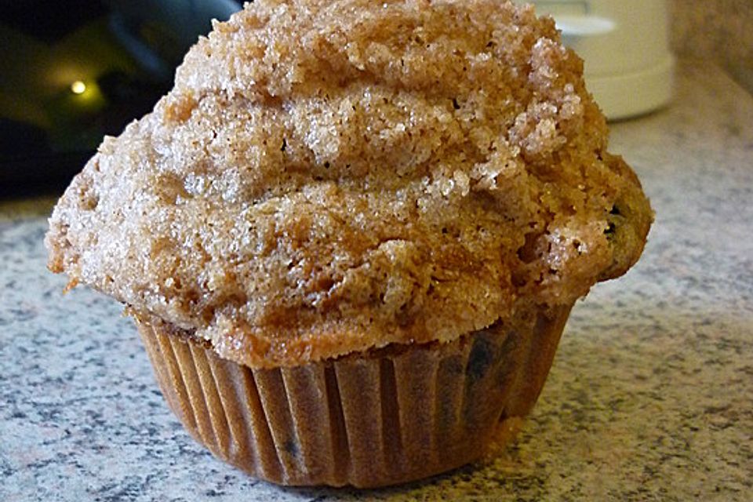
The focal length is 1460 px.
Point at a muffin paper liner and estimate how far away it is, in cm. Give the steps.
Location: (359, 403)
Edge pixels: (177, 416), (541, 387)
Size in pixels = √((541 − 177)² + (416 − 387)²) = 365 px
Real size ≈ 6.0 cm
Depth = focal length × real size ÷ size in pixels = 1460 × 6.0 ÷ 365 = 24.0 cm
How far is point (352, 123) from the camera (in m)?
0.229
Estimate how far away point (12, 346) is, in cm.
29.3
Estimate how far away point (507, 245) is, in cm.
22.8
